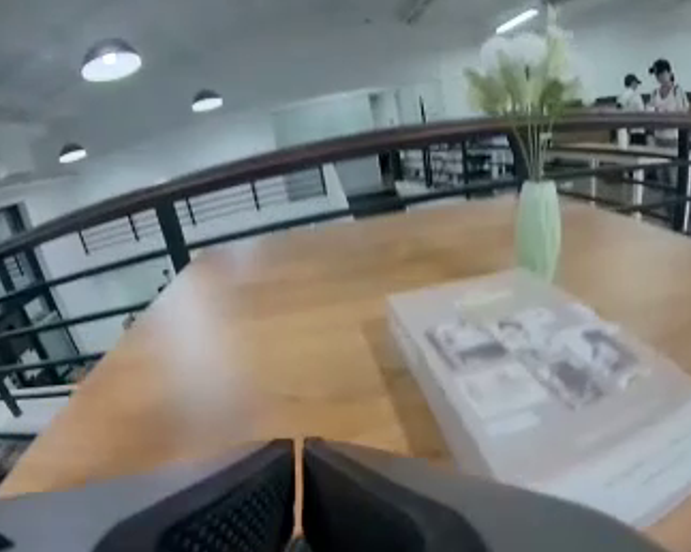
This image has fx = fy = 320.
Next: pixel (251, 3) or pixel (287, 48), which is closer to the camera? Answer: pixel (251, 3)
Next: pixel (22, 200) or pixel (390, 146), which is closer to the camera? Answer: pixel (390, 146)
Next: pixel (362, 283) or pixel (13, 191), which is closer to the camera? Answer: pixel (362, 283)
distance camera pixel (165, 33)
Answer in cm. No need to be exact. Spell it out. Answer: three hundred seventy-two centimetres
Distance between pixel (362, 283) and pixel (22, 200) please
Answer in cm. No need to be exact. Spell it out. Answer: seven hundred twenty-six centimetres
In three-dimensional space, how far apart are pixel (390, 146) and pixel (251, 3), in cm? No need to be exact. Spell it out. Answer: four hundred seventy-six centimetres
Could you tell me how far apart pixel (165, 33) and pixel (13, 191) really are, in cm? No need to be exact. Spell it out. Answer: three hundred ninety-five centimetres
